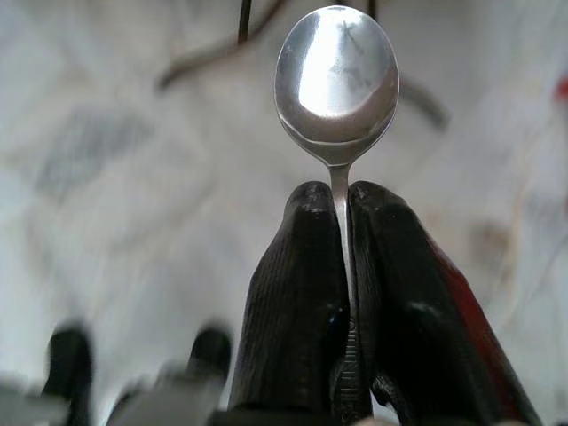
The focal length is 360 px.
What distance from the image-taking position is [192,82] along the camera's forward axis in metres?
0.84

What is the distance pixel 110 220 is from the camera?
0.70 meters

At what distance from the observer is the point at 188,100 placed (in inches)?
32.57

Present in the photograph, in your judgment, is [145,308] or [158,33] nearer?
[145,308]

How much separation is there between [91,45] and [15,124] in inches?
10.16

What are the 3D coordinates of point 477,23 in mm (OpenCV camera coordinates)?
(507, -486, 917)

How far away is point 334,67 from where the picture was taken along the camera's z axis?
0.11m

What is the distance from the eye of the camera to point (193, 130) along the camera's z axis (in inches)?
31.62

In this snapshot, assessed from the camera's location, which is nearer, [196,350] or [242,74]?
[196,350]

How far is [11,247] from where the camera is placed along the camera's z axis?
678 millimetres

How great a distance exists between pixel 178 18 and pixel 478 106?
2.545 feet

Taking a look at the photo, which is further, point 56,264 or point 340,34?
point 56,264

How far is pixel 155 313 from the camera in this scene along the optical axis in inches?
25.68

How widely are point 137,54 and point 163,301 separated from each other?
1.961ft

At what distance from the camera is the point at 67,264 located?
671mm

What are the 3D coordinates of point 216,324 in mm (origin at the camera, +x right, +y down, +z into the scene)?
(-122, 210, 651)

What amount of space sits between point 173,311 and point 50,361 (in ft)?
0.65
